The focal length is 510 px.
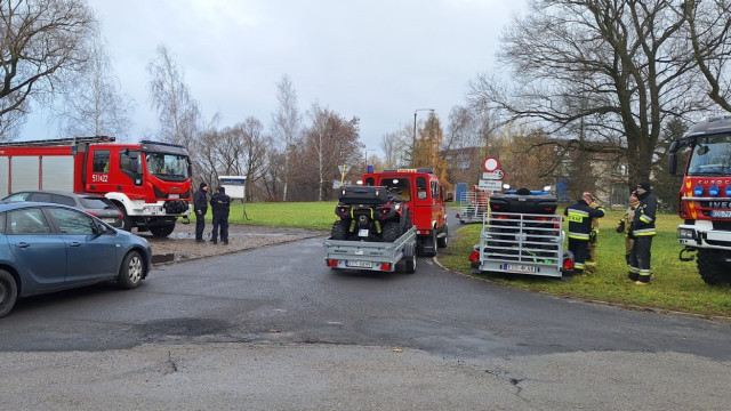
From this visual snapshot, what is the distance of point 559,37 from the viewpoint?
67.6 ft

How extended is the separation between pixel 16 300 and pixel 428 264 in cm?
842

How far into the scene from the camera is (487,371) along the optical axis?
15.8 ft

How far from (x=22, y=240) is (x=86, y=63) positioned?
24.4m

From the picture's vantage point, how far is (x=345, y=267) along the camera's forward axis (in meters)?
10.4

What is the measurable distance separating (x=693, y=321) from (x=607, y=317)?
122 cm

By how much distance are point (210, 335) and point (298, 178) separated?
195 feet

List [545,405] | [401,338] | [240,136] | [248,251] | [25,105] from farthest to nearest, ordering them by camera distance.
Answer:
1. [240,136]
2. [25,105]
3. [248,251]
4. [401,338]
5. [545,405]

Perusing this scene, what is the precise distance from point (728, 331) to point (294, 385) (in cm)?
588

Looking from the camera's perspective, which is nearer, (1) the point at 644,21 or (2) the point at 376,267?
(2) the point at 376,267

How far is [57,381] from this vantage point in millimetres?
4320

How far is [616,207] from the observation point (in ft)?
192

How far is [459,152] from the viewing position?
6900 cm

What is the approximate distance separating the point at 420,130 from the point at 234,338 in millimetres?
59737

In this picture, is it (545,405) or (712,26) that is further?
(712,26)

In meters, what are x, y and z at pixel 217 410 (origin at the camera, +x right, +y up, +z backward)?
(-1.10, -1.52, -3.80)

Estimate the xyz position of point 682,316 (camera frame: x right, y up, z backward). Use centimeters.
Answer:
(469, -165, -757)

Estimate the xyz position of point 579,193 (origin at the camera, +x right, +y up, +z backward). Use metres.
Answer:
(12.57, 0.70, -30.03)

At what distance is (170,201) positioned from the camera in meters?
16.0

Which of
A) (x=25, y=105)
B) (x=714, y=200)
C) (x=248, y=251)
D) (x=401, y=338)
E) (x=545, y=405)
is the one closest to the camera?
(x=545, y=405)

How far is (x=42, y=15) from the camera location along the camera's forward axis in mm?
24625

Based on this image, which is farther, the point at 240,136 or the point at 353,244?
the point at 240,136

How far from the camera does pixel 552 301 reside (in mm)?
8414
